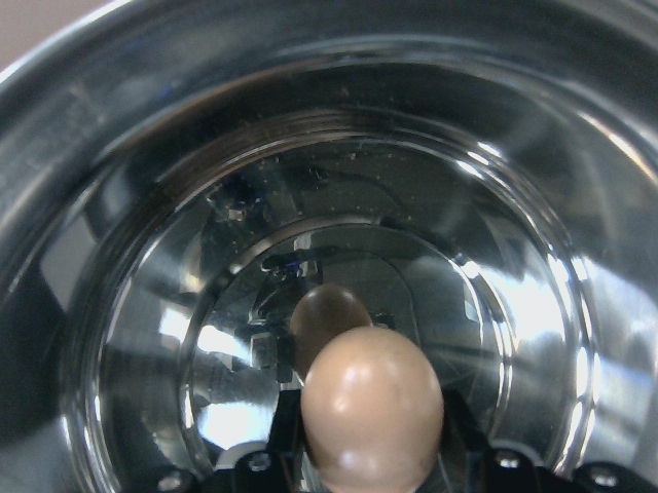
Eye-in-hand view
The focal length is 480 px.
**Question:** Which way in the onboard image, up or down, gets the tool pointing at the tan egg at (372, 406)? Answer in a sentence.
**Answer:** The gripper, to aim squarely at the tan egg at (372, 406), must move in the image up.

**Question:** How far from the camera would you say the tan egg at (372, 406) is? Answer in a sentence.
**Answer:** The distance from the camera to the tan egg at (372, 406) comes out to 4.9 inches.

